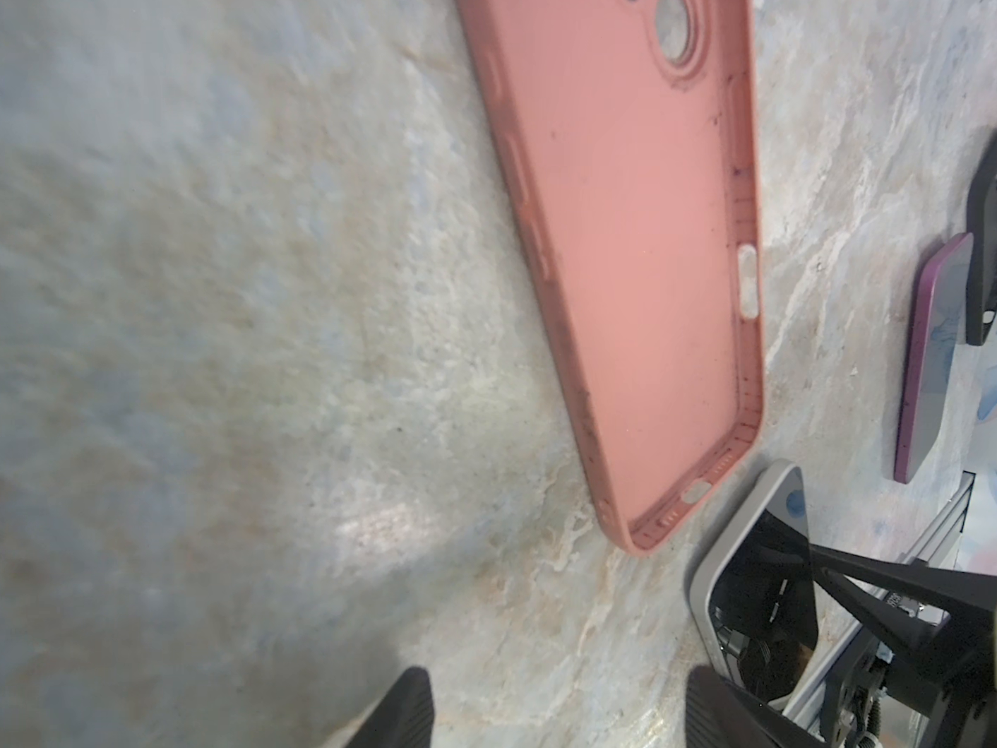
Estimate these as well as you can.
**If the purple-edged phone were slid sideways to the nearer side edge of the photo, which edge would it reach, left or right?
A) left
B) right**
B

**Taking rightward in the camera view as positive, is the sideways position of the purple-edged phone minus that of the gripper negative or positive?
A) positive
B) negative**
A

